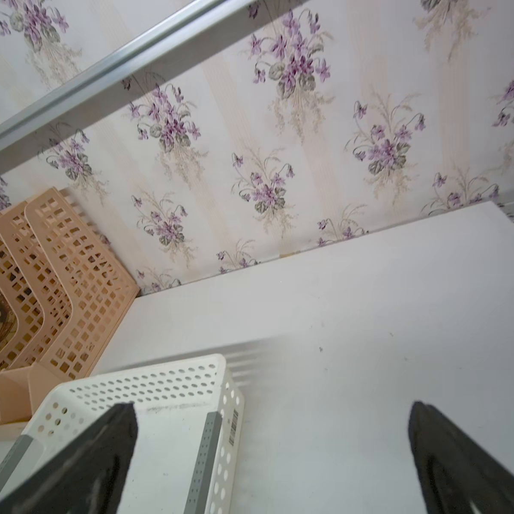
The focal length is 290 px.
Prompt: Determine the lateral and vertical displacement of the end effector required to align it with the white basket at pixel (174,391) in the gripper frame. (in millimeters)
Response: 132 left, then 252 down

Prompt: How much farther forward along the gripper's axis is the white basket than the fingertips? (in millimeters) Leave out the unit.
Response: 219

